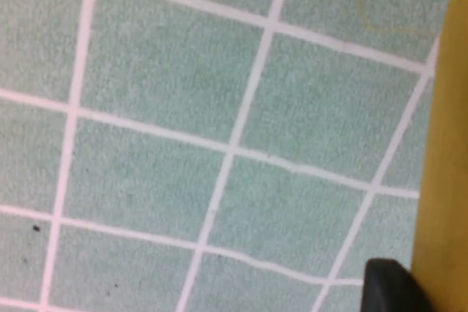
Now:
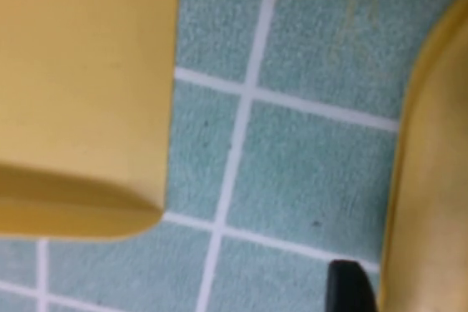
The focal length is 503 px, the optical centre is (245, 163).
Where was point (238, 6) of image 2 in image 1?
out of view
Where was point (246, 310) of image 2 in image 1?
out of view
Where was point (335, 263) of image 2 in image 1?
on the gripper
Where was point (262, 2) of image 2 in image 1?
out of view
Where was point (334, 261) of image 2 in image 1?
on the gripper
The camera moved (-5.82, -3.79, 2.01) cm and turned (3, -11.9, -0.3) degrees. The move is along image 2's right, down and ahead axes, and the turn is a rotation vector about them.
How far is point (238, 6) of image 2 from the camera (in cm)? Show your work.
Same point in image 1: out of view, so can't triangulate
Depth ≈ 11.0 cm
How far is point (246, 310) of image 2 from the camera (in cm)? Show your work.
Same point in image 1: out of view, so can't triangulate
Depth ≈ 15.2 cm
